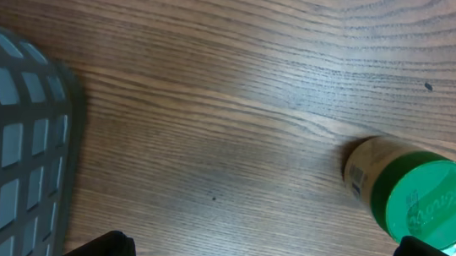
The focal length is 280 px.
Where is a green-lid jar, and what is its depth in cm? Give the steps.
Location: (417, 188)
Opposite edges: (395, 239), (426, 151)
Apparent size = sqrt((426 - 395)^2 + (239 - 151)^2) = 93 px
Real size: about 6.3 cm
Depth = focal length * real size / apparent size = 280 * 6.3 / 93 = 19.0 cm
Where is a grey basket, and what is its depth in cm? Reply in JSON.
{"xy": [33, 92], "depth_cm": 15.5}
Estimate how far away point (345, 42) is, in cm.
23.2
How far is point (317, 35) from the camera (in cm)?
23.0
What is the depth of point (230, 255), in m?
0.27
